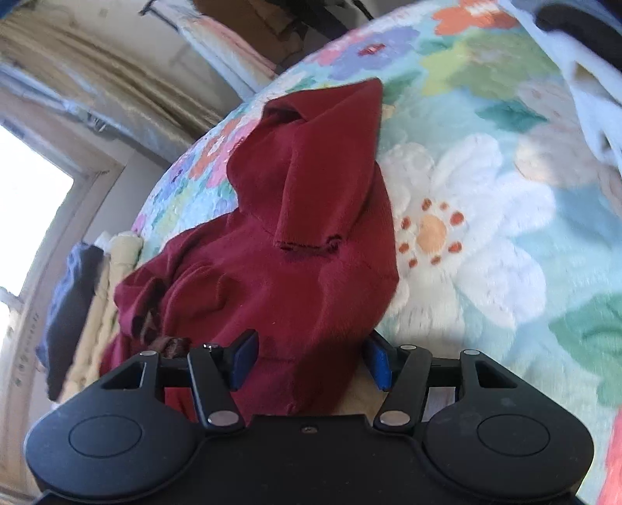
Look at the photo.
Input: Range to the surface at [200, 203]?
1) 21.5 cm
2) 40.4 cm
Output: 2
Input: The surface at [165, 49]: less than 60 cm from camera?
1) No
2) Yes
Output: 1
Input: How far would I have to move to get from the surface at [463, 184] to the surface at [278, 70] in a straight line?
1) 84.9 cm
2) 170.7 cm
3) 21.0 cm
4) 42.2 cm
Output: 1
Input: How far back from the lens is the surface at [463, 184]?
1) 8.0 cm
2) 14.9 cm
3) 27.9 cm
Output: 2
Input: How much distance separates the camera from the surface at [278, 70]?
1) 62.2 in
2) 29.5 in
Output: 2
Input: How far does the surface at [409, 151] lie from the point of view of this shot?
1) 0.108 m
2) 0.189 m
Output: 2
